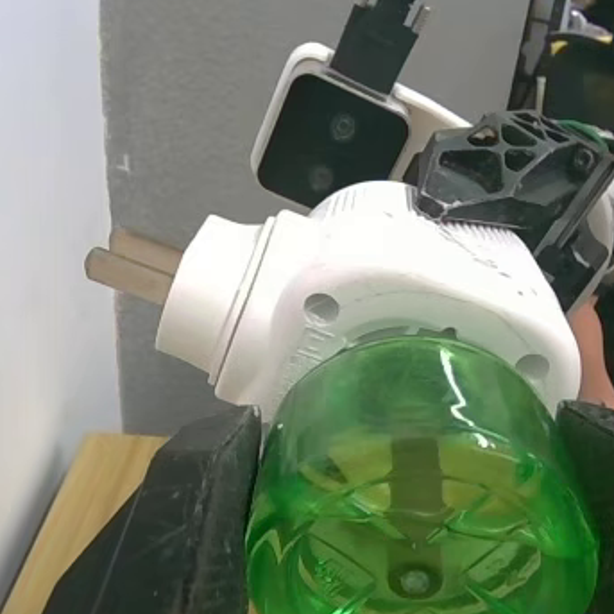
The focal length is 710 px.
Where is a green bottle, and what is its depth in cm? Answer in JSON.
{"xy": [423, 543], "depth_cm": 8.4}
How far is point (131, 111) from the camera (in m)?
0.67
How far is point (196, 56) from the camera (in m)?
0.65
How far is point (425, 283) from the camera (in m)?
0.11
